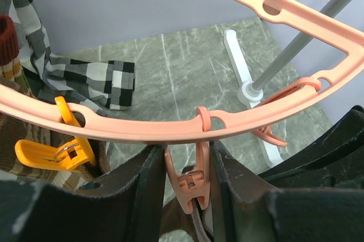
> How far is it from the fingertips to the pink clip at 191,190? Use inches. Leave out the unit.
1
